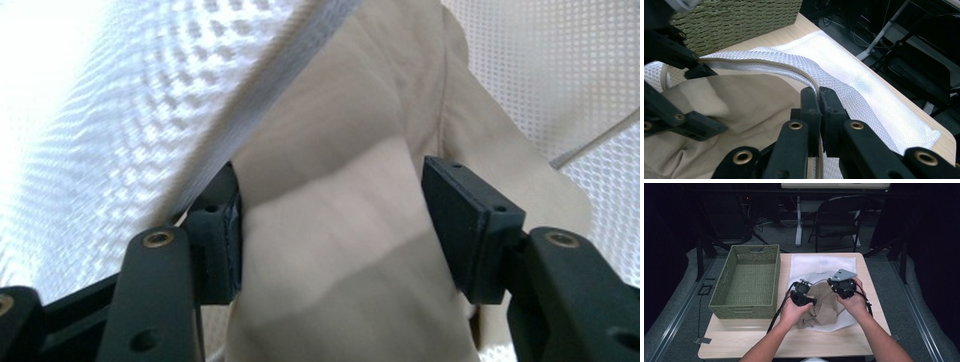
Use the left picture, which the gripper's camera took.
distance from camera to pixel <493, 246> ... 2.7 in
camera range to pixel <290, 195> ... 3.5 in
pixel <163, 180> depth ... 2.9 in
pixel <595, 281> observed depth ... 2.1 in
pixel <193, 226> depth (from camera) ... 2.7 in
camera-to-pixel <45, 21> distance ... 7.1 in
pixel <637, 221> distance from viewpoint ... 7.9 in
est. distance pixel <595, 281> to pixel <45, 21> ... 10.1 in
